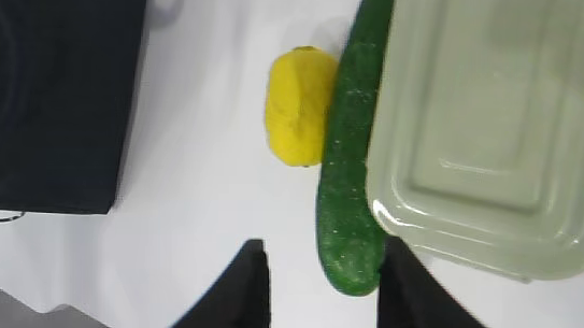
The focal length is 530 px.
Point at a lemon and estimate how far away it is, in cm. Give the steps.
Location: (298, 105)
Edge pixels: (287, 164), (307, 46)
Apparent span = √((307 - 287)² + (164 - 46)²) = 120 px
Real span ≈ 6.8 cm
Distance = focal length · real span / apparent span = 530 · 6.8 / 120 = 30.0 cm
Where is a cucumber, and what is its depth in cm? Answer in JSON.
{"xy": [352, 156], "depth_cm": 27.0}
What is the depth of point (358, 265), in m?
0.267
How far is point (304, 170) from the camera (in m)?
0.336
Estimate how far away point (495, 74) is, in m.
0.201
